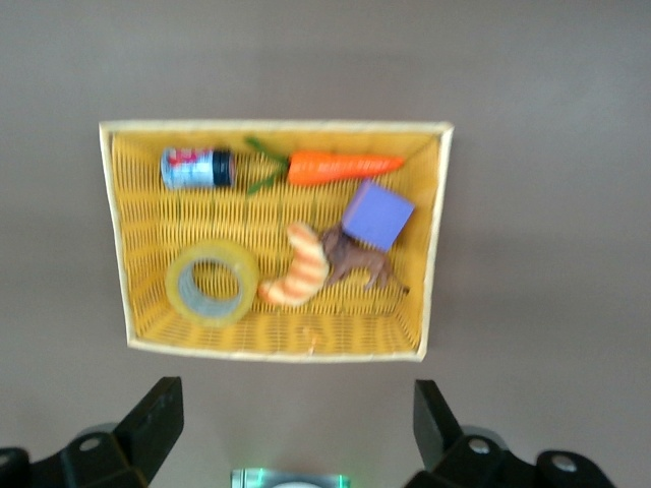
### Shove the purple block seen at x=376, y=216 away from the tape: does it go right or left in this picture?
Right.

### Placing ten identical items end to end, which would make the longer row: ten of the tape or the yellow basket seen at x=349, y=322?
The yellow basket.

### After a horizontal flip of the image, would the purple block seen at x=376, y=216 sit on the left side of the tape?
Yes.

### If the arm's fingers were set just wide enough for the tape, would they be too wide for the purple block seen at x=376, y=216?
Yes.

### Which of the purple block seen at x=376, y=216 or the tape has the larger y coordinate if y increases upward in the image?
The purple block.

